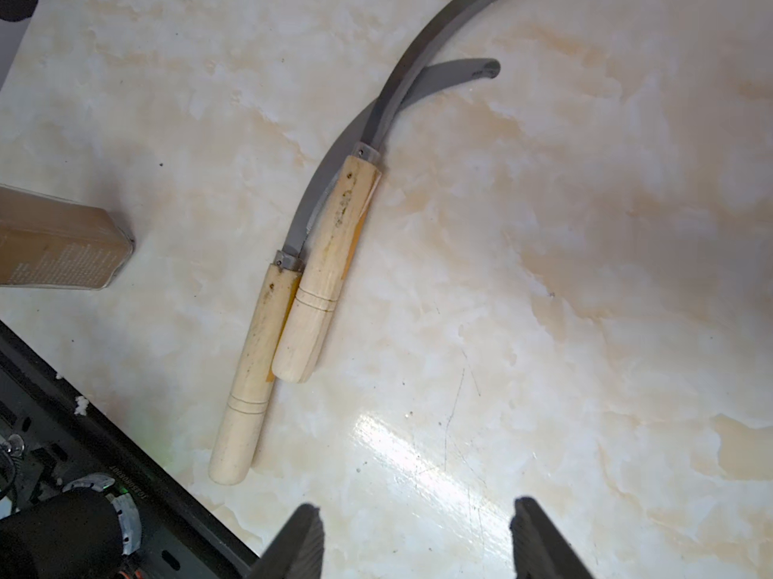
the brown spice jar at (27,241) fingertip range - 251 millimeters
